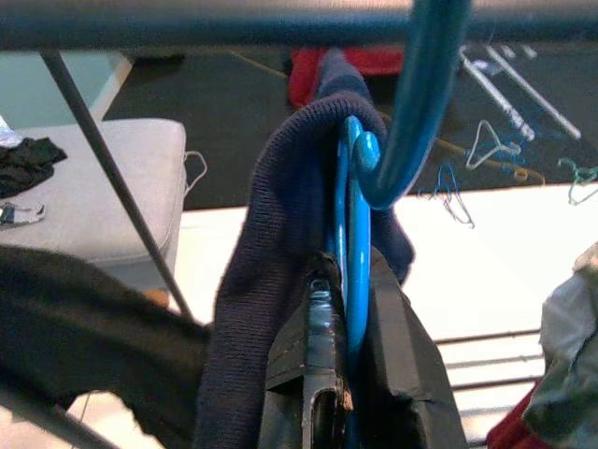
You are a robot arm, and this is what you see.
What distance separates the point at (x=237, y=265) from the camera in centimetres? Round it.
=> 10cm.
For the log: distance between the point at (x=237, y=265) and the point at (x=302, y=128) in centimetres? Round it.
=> 4cm.
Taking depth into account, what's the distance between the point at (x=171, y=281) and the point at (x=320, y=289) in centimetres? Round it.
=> 66cm.
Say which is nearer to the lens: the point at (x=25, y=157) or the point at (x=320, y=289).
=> The point at (x=320, y=289).
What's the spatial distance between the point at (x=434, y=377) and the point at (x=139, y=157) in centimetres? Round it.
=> 89cm.
